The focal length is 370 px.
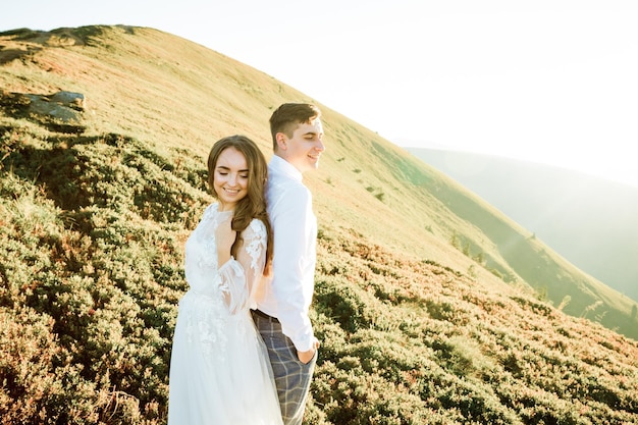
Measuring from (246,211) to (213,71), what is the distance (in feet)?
207

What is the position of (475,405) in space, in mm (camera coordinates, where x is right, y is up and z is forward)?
(2764, -3403, 6543)

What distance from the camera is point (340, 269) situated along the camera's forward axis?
11.1 m

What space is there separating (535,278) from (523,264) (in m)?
3.11

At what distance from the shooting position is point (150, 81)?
119ft

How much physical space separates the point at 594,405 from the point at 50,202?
12694mm

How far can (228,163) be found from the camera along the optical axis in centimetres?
332

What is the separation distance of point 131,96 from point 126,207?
1963 centimetres

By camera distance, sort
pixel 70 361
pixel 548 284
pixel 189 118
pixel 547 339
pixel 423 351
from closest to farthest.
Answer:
1. pixel 70 361
2. pixel 423 351
3. pixel 547 339
4. pixel 189 118
5. pixel 548 284

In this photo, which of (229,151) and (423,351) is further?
(423,351)

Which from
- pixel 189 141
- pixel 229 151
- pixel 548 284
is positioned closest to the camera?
pixel 229 151

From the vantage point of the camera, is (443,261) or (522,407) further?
(443,261)

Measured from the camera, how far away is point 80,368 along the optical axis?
4.92 m

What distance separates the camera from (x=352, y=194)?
33562 mm

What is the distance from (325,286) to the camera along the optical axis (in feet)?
31.4

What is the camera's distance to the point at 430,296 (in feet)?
36.7

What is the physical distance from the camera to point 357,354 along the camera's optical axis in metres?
7.32

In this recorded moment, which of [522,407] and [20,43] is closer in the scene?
[522,407]

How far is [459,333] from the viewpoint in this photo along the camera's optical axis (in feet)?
30.3

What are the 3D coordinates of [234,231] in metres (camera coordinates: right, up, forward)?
(-0.72, -0.17, 3.18)

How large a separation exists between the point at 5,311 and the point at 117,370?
1.91 metres

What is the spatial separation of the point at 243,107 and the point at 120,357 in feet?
152

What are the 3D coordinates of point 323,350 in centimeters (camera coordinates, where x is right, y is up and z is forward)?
(9, -270, 727)
